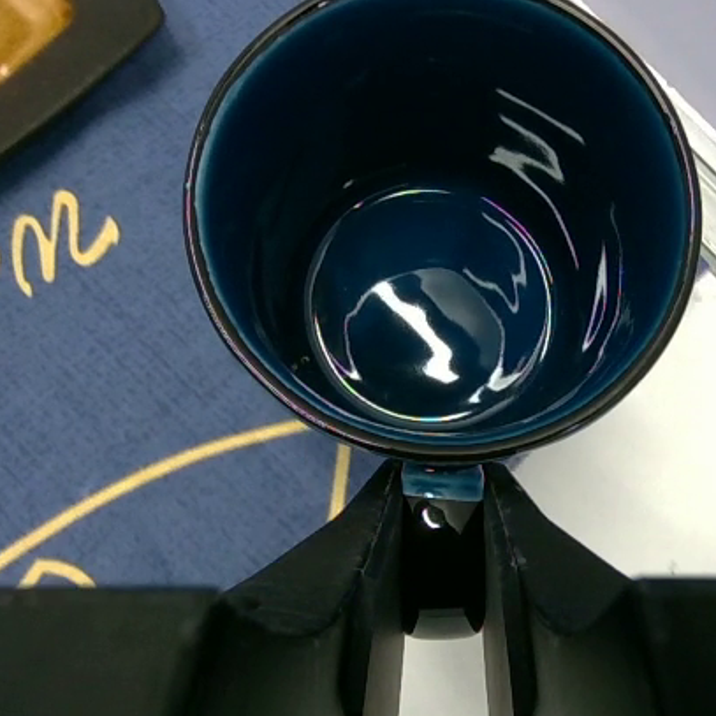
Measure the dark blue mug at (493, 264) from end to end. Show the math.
Physical span ≈ 8.8 cm
Edges: (262, 33), (624, 395)
Span in the image = √((624 - 262)² + (395 - 33)²) = 512 px
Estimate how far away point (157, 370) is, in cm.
21.2
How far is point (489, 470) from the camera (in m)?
0.132
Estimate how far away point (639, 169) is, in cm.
13.6
